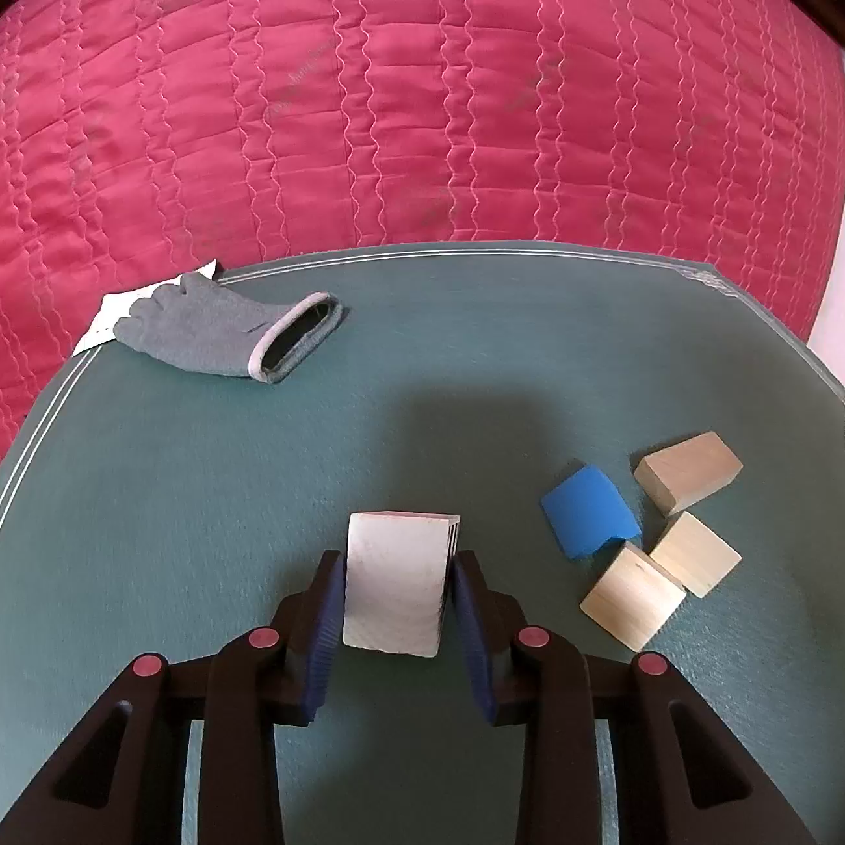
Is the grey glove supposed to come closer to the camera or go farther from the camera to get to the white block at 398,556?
closer
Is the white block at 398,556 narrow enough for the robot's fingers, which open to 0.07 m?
yes
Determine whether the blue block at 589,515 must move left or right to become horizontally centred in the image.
left
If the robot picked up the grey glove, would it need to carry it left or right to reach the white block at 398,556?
right
